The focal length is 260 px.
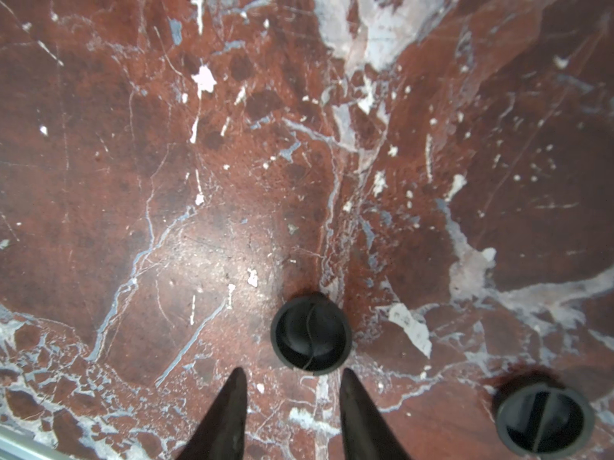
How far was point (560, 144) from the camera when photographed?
0.330ft

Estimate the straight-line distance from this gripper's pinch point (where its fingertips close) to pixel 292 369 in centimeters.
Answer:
2.8

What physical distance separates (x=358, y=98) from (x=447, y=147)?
0.039 meters

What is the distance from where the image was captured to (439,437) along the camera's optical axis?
0.127 meters

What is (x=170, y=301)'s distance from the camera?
0.125 metres

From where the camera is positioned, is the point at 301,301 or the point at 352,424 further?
the point at 301,301

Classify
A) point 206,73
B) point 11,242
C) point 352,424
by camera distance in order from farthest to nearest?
point 11,242 → point 206,73 → point 352,424

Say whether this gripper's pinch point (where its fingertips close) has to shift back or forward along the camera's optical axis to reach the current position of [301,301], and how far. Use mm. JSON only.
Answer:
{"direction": "forward", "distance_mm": 19}

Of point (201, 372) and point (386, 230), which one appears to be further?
point (201, 372)

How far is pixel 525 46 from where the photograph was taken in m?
0.096

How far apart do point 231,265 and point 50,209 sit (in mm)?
96

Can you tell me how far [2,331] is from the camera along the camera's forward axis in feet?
0.450

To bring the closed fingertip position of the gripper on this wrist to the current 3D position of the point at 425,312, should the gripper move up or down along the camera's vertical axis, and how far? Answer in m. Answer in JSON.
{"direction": "up", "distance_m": 0.018}

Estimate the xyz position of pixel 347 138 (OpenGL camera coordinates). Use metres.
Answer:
(0.016, 0.034, -0.105)

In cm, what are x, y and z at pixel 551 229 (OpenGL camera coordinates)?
(9.4, 0.0, -10.6)

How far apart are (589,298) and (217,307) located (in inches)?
6.16

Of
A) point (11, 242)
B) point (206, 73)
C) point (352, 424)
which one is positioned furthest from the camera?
point (11, 242)

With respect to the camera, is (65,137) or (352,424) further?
(65,137)

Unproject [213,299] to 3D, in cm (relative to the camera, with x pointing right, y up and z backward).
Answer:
(-4.6, -3.2, -12.3)

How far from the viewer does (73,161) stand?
4.54 inches

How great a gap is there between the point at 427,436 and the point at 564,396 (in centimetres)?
5.8

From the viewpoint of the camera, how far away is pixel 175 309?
0.125m

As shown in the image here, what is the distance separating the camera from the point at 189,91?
0.348ft

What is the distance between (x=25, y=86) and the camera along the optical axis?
0.110 metres

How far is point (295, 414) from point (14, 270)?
166mm

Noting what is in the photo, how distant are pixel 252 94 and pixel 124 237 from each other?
88mm

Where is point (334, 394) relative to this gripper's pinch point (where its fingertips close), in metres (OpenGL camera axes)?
(0.019, -0.024, -0.032)
